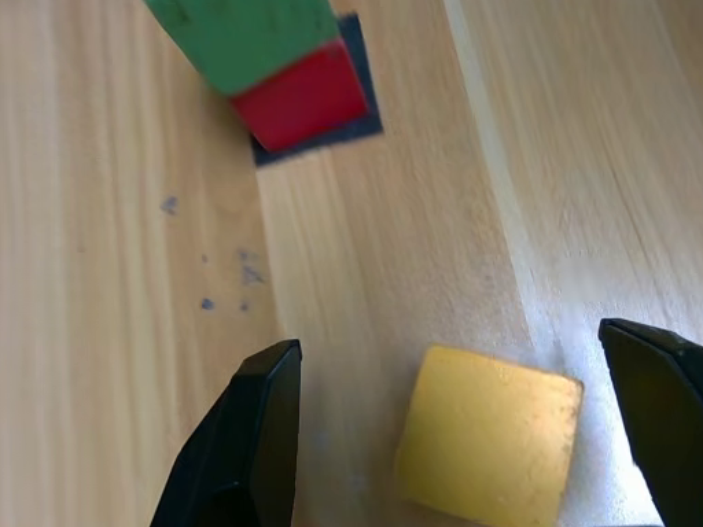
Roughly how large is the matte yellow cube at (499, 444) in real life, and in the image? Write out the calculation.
Actual size ≈ 4.0 cm
Endpoints: (405, 420), (570, 463)
Apparent size = √((570 − 405)² + (463 − 420)²) = 171 px
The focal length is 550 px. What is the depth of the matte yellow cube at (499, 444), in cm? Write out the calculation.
Depth = focal length × actual size ÷ apparent size = 550 × 4.0 ÷ 171 = 12.9 cm
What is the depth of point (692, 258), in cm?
17.1
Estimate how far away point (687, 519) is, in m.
0.09
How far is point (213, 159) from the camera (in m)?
0.21
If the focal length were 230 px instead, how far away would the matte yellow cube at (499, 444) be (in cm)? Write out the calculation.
Depth = focal length × actual size ÷ apparent size = 230 × 4.0 ÷ 171 = 5.4 cm
